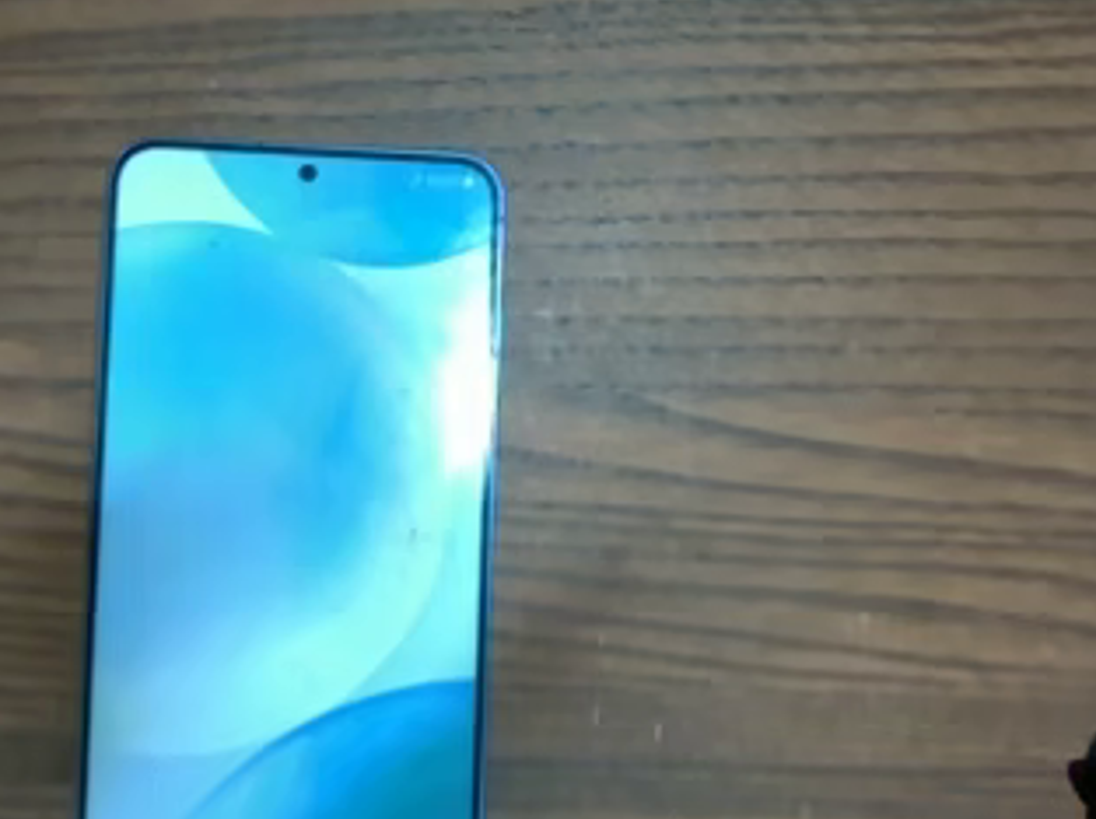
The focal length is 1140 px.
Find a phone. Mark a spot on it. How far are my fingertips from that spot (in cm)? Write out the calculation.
Where the fingertips would meet: pixel (478, 751), depth ≈ 9.5 cm
Phone: pixel (302, 260), depth ≈ 21.7 cm
Forward = object depth - fingertip depth = 21.7 - 9.5 = 12.2 cm
Right of the fingertips ≈ -3.5 cm
Down from the fingertips ≈ -5.0 cm
Straight-line distance = √(forward² + right² + down²) = √(12.2² + (-3.5)² + (-5.0)²) = 13.6 cm
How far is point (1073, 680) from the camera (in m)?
0.239
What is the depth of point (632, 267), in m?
0.233
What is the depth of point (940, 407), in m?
0.239
